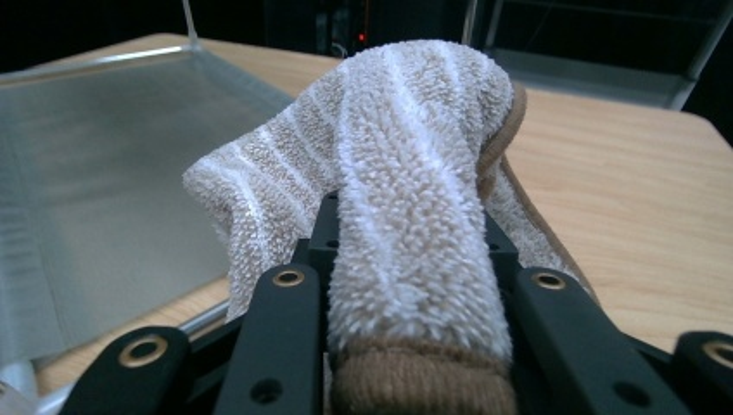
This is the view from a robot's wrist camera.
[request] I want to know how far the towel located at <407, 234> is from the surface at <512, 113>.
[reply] 2.7 in
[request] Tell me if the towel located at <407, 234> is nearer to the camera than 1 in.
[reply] no
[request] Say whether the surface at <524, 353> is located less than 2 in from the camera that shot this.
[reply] no
